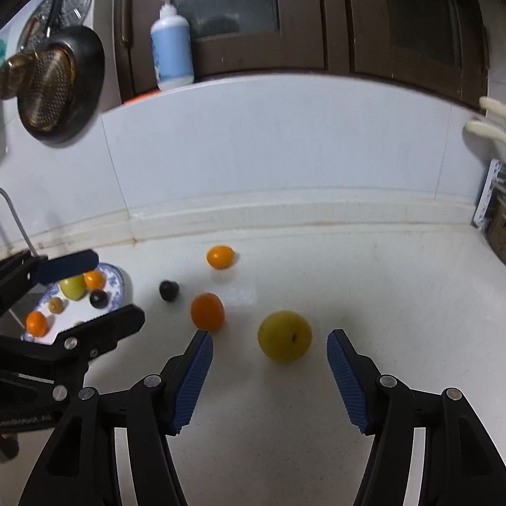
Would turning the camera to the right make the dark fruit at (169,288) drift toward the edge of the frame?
Yes
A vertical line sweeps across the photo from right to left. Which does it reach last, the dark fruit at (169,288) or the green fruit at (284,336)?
The dark fruit
